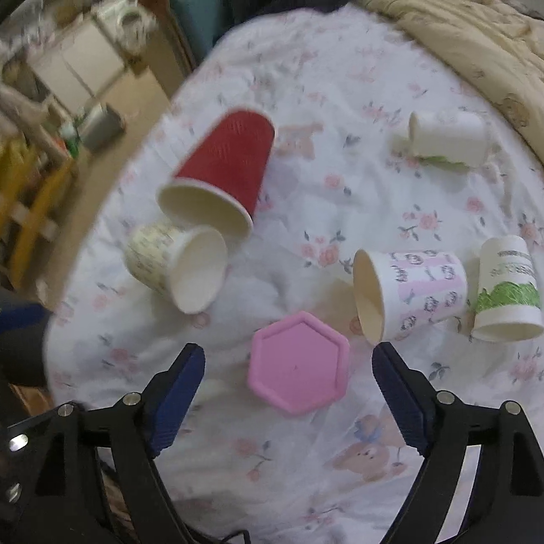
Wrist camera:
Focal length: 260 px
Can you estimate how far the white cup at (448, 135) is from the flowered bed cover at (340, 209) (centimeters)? ~14.3 centimeters
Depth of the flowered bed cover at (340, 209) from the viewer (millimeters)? ~231 millimeters
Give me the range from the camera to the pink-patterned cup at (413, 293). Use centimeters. ~14.3 centimeters
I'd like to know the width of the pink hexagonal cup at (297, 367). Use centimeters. ~4.8 centimeters
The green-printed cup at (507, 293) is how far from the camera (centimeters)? ~14.2 centimeters
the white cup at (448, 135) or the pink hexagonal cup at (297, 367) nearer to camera the pink hexagonal cup
